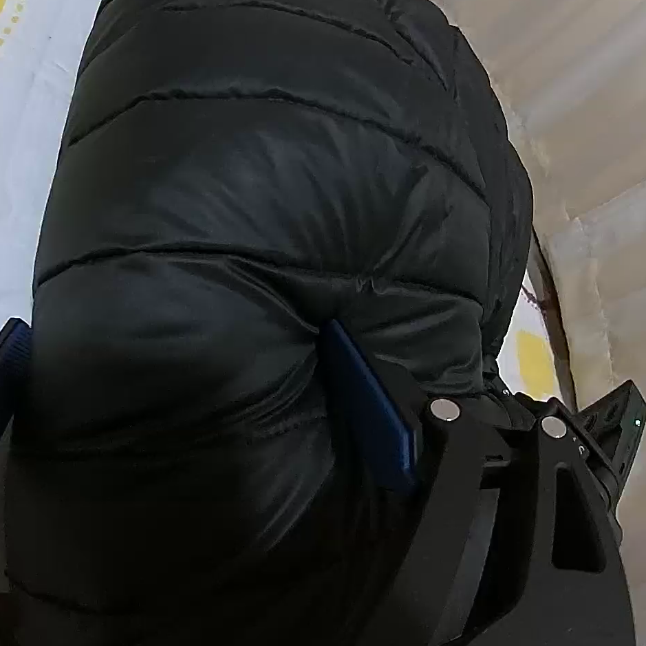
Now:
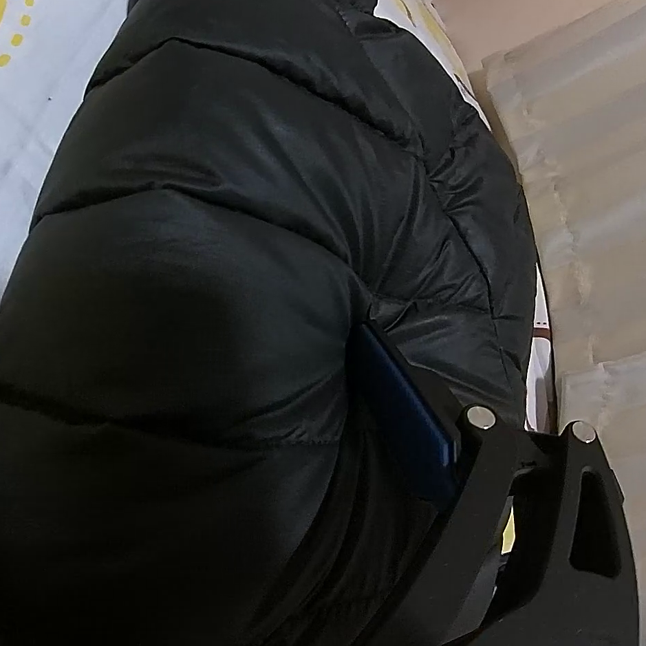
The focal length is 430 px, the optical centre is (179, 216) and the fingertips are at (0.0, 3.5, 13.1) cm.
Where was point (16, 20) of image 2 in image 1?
out of view
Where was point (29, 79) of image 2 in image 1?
[37, 31]
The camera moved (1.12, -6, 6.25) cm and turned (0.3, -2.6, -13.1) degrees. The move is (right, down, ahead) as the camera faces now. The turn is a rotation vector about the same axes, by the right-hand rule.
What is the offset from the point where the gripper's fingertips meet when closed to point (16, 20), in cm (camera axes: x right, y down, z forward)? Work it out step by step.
Match in image 1: out of view, so can't triangulate
Depth ~ 14.1 cm
Right of the camera ~ -6.1 cm
Down from the camera ~ -7.4 cm
Offset = (right, down, depth) - fingertips = (-6.1, -7.4, 14.1) - (0.0, 3.5, 13.1) = (-6.1, -10.9, 1.0) cm
Would closing now pinch that exact spot? no
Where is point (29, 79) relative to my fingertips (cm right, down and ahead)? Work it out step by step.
Match in image 1: (37, 31)
Lens distortion: large, but it has little effect on this depth
With the camera's turn undone = (37, 31) rotated by (-0.3, 2.6, 13.1) degrees = (103, 11)
Disparity in x = 103 - 29 = 74 px
Pixels from centre = 103 - 179 = -76 px
Depth = (focal length * move right - pixels from centre * move ahead) / disparity = (430 * 1.12 - (-76) * 6.25) / 74 = (481.6 - (-475)) / 74 = 956.6 / 74 = 12.9 cm
Right of the camera ~ -4.9 cm
Down from the camera ~ -4.5 cm
Offset = (right, down, depth) - fingertips = (-4.9, -4.5, 12.9) - (0.0, 3.5, 13.1) = (-4.9, -8.0, -0.2) cm
Would closing now pinch that exact spot? no
